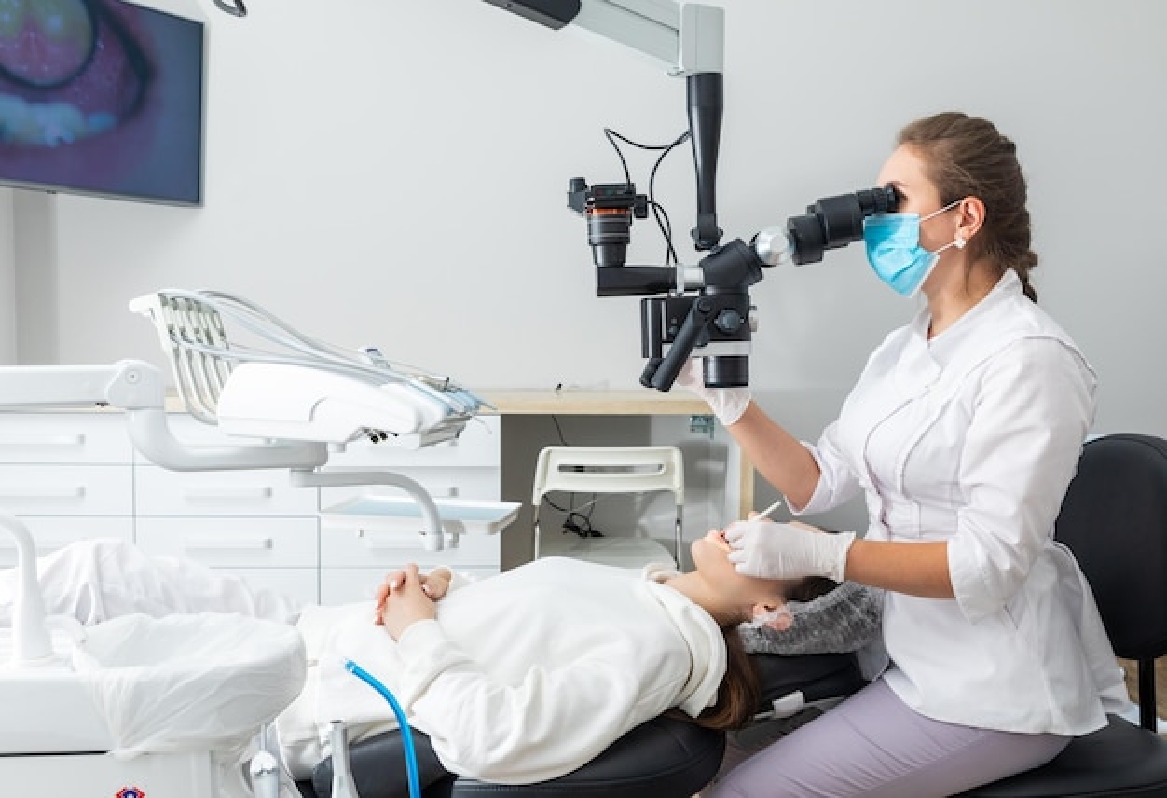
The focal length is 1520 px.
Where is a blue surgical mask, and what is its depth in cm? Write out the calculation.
Pixel: (901, 248)
Endpoints: (892, 213), (914, 295)
Size in the image = sqrt((914 - 892)**2 + (295 - 213)**2) = 85 px
True size ~ 12.0 cm
Depth = focal length * true size / size in the image = 1520 * 12.0 / 85 = 214.6 cm
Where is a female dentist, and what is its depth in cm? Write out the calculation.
Pixel: (944, 498)
Endpoints: (927, 795), (961, 118)
Size in the image = sqrt((961 - 927)**2 + (795 - 118)**2) = 678 px
True size ~ 90.5 cm
Depth = focal length * true size / size in the image = 1520 * 90.5 / 678 = 202.9 cm
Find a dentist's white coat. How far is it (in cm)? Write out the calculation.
Pixel: (990, 509)
Endpoints: (923, 308), (1016, 729)
Size in the image = sqrt((1016 - 923)**2 + (729 - 308)**2) = 431 px
True size ~ 57.3 cm
Depth = focal length * true size / size in the image = 1520 * 57.3 / 431 = 202.1 cm
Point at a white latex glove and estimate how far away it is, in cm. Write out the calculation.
Pixel: (787, 550)
Endpoints: (729, 545), (845, 556)
Size in the image = sqrt((845 - 729)**2 + (556 - 545)**2) = 117 px
True size ~ 15.4 cm
Depth = focal length * true size / size in the image = 1520 * 15.4 / 117 = 200.1 cm
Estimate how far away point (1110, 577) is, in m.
2.185
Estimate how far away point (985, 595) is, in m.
1.969
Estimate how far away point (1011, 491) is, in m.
1.946
